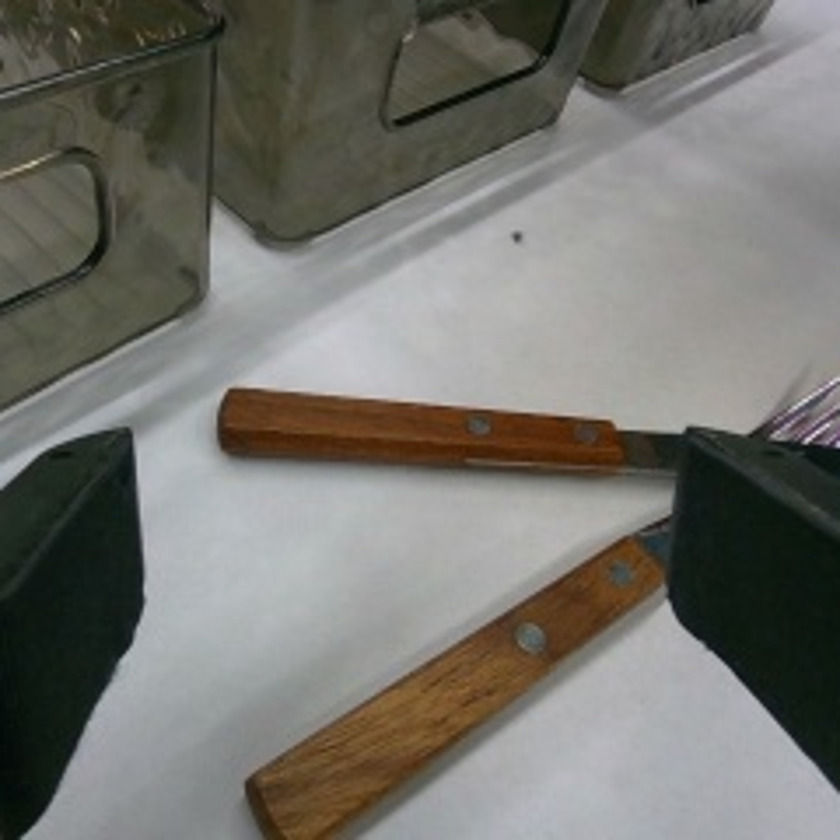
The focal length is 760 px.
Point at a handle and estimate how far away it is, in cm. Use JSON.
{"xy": [278, 425], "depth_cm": 17.8}
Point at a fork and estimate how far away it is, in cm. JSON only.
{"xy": [348, 764], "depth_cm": 13.5}
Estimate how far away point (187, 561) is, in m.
0.163
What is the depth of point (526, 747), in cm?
15.0
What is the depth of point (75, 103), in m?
0.137
